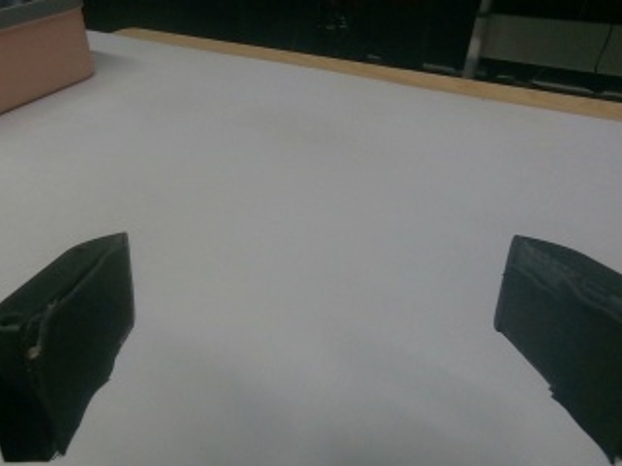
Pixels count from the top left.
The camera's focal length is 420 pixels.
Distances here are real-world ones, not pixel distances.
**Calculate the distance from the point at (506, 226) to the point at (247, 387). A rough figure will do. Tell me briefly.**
It comes to 0.18 m.

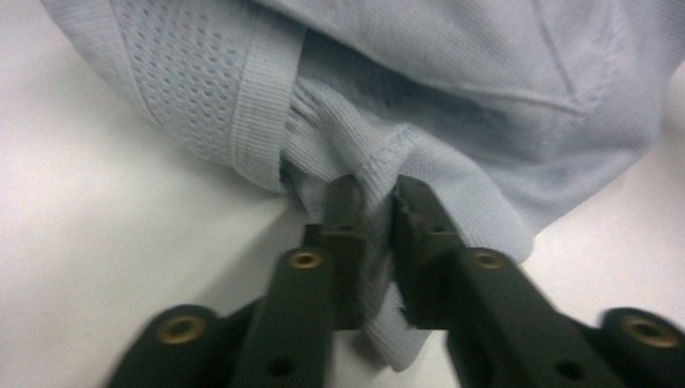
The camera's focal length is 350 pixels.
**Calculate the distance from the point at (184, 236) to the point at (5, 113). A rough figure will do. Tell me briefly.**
It comes to 0.08 m.

